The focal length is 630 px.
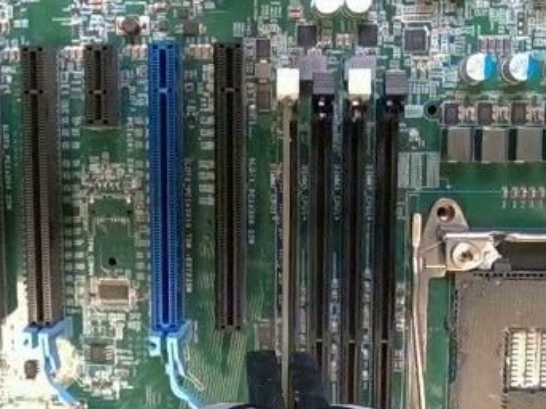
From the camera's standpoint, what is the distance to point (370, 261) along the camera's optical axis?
201mm

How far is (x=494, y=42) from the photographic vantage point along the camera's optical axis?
195 mm

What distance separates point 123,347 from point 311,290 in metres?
0.07

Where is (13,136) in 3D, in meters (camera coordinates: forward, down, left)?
(0.200, -0.022, 0.085)

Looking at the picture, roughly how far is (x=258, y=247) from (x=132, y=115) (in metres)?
0.06

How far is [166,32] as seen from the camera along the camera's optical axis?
0.20 m

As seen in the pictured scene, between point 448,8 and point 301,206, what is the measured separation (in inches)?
2.97

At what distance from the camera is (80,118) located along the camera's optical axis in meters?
0.20

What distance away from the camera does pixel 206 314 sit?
20.6 centimetres

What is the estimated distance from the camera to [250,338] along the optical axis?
20.6 centimetres

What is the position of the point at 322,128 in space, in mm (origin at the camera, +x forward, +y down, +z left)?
(191, -23, -15)

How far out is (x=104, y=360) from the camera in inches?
8.10

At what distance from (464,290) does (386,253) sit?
0.03 meters

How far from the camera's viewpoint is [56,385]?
0.631 feet

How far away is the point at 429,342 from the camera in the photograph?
205 millimetres

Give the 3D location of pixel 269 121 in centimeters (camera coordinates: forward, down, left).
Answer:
(19.8, -2.6, 0.1)

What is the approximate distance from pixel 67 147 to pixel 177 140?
0.04 metres

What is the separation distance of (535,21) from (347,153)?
7.0cm
